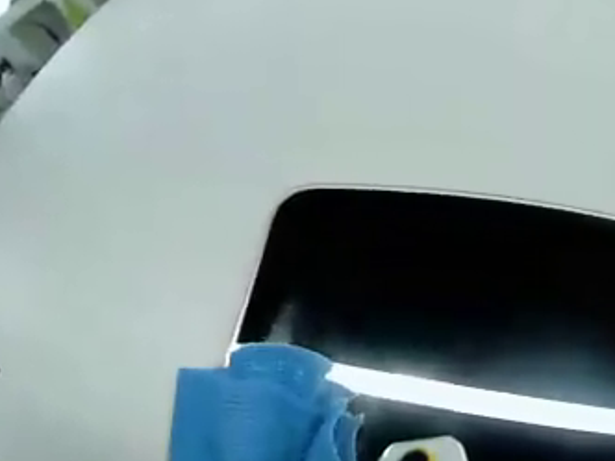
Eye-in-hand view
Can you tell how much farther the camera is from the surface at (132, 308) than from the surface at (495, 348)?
2.3 inches
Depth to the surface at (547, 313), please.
4.9 inches
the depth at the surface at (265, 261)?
6.7 inches
